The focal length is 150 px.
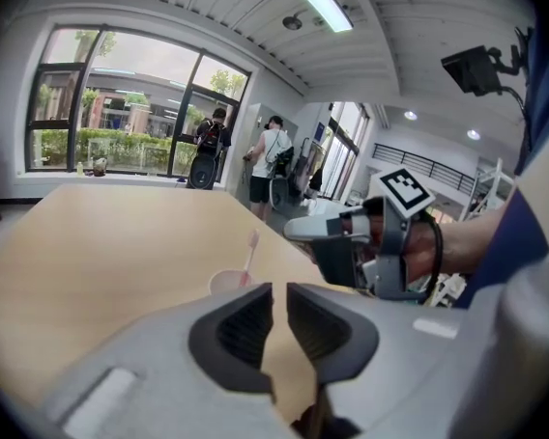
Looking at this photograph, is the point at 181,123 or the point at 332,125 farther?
the point at 332,125

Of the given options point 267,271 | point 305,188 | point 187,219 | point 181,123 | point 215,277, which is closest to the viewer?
point 215,277

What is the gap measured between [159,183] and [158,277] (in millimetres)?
2061

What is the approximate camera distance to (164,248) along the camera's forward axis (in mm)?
321

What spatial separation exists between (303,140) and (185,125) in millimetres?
2342

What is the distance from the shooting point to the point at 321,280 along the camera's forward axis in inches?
16.10

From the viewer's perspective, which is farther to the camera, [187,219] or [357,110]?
[357,110]

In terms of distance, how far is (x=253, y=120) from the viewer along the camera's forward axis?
180.9cm

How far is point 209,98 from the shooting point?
1763mm

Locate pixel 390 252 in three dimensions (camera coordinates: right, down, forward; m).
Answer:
(0.119, 0.035, 0.126)

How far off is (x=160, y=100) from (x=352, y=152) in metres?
6.10

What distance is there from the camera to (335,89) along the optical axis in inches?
75.83

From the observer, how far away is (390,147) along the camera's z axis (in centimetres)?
513.2

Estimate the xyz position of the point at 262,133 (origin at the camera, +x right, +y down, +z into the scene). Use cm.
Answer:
(-15.9, -114.6, 175.7)

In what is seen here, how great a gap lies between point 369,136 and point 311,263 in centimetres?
703.2

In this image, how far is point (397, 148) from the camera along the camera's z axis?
16.048 feet

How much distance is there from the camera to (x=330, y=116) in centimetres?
312.0

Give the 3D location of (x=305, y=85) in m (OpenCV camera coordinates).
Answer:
(0.629, -2.628, 2.192)

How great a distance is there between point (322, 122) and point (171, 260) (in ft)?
13.03

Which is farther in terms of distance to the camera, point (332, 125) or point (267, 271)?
point (332, 125)

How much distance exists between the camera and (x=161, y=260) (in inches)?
11.22

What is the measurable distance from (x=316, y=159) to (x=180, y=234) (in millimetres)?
3204

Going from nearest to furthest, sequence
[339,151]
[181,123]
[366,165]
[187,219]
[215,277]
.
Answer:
1. [215,277]
2. [187,219]
3. [181,123]
4. [339,151]
5. [366,165]
